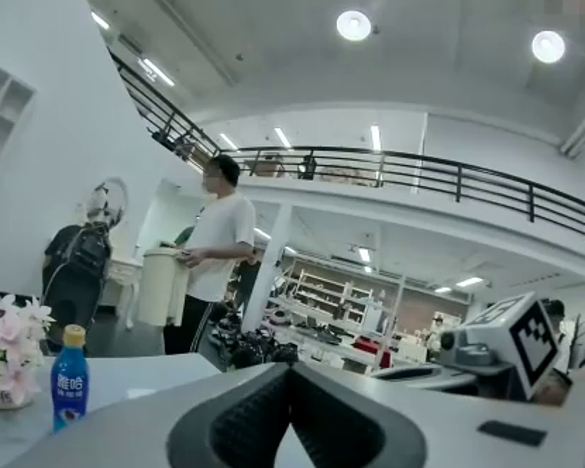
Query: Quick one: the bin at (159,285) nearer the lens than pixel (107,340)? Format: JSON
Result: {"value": true}
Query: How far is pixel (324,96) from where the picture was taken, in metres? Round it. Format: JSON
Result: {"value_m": 4.3}
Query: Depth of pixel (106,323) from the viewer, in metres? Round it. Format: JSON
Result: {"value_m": 1.8}
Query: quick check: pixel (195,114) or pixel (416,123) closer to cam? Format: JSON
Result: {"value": "pixel (416,123)"}
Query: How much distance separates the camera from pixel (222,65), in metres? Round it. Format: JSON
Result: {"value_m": 5.1}
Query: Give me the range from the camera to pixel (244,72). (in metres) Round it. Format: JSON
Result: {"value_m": 5.3}
